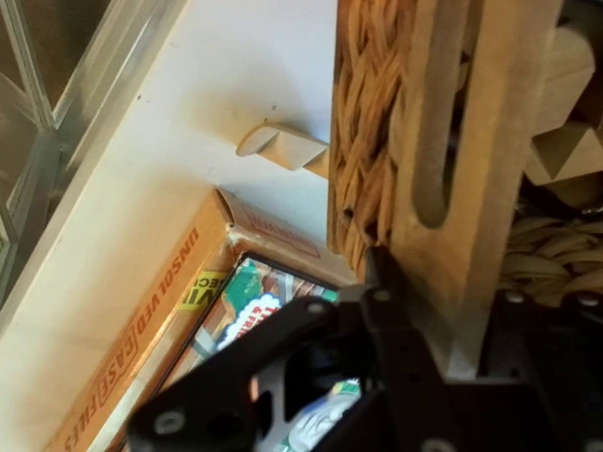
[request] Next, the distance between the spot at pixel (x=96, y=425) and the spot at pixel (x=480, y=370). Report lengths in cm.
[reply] 26.5 centimetres
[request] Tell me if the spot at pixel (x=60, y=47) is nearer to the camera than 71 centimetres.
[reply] No
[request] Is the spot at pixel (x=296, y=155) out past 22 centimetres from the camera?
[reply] Yes
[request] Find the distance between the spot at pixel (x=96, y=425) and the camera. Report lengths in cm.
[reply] 28.9 centimetres
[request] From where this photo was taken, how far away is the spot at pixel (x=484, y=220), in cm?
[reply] 10.7 centimetres
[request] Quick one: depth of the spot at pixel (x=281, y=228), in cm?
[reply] 30.8 centimetres
